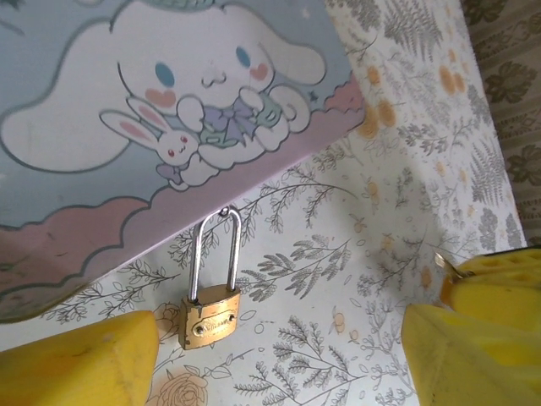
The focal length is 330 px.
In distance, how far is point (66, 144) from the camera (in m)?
0.084

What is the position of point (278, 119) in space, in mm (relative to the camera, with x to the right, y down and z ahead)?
(2, -33, 131)

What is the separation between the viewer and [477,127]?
468mm

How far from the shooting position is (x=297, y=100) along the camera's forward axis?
14.0 cm

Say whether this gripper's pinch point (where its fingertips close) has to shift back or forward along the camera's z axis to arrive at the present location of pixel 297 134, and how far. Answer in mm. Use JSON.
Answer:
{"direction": "forward", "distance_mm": 42}

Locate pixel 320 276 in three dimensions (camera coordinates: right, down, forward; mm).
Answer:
(33, 51, 232)

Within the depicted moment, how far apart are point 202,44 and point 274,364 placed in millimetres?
174

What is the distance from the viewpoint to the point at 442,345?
0.234ft

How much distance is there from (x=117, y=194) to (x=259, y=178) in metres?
0.048

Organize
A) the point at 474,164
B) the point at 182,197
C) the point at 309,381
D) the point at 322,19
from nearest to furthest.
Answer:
the point at 182,197, the point at 322,19, the point at 309,381, the point at 474,164

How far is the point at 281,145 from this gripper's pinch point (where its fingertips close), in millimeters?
68

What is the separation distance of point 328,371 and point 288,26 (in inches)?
8.19

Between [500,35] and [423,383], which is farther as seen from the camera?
[500,35]

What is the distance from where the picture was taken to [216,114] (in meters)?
0.114

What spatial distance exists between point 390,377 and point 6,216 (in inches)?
10.78

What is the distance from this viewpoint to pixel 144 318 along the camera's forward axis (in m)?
0.086

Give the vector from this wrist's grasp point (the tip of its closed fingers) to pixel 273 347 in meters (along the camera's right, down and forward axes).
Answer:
(-0.002, 0.052, 0.104)

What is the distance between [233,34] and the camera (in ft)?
0.407

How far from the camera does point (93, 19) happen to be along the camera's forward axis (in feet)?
0.305

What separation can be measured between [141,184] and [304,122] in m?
0.075

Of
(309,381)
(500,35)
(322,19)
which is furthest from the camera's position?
(500,35)

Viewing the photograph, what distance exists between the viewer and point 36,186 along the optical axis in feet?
0.256

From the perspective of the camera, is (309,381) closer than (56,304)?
No

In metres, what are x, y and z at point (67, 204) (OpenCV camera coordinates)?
(-0.051, 0.000, 0.081)

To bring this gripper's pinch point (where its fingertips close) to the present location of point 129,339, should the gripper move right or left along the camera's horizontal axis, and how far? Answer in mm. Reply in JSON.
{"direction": "left", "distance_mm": 36}

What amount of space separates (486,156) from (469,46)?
0.594 ft
